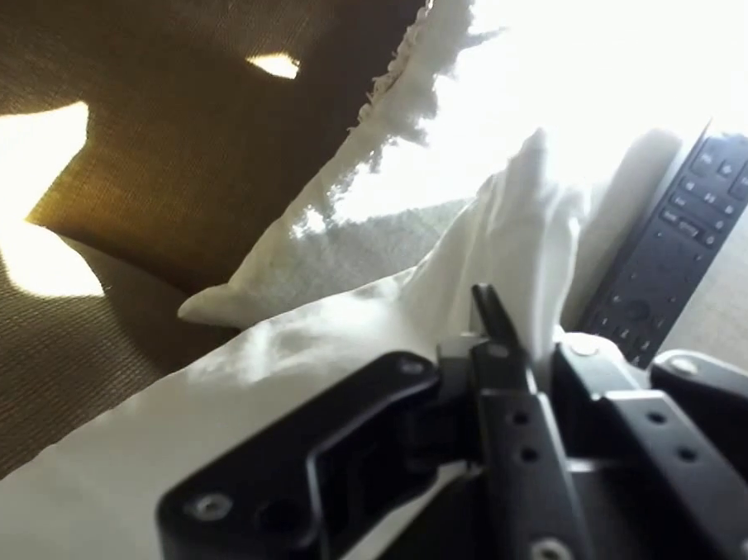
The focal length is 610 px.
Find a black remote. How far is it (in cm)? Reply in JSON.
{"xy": [704, 193], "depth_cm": 31.7}
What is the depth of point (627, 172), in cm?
34.3
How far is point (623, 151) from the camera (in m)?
0.346
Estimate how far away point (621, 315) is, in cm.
32.4
